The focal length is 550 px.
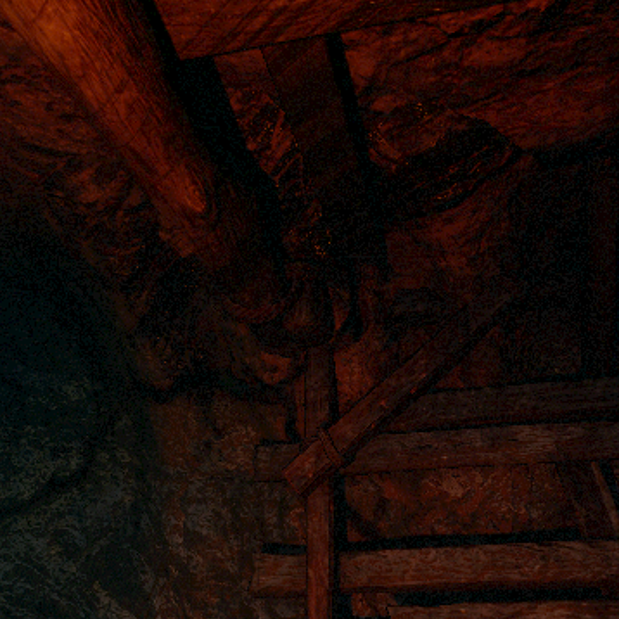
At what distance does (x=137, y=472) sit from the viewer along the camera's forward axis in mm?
4345

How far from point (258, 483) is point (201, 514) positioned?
453 millimetres

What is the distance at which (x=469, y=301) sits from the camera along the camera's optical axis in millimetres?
3485

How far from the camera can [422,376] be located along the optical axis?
327 cm

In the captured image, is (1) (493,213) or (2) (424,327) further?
(2) (424,327)

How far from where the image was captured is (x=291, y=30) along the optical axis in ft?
7.39

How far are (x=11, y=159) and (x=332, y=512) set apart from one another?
8.99 ft

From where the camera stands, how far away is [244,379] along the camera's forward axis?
4078 mm

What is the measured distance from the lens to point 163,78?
2.20 m

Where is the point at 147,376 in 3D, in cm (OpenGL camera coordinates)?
(-115, -51, -417)

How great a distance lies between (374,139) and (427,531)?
2.48 m

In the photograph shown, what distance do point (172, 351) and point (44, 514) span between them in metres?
1.68

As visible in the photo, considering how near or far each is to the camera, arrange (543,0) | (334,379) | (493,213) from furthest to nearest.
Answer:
(334,379)
(493,213)
(543,0)

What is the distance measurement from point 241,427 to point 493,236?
7.35 ft

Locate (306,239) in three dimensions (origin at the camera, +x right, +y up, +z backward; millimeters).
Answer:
(3, 425, -3592)

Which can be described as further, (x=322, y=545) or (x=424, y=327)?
(x=424, y=327)

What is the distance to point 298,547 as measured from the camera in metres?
3.60

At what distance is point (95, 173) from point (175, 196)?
125 cm

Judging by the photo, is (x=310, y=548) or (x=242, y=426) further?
(x=242, y=426)

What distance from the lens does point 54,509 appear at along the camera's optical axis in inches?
174

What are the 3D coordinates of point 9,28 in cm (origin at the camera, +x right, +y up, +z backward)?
(-135, 126, -286)

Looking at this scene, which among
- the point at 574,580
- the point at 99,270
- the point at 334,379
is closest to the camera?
the point at 574,580

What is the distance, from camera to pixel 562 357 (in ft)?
12.2
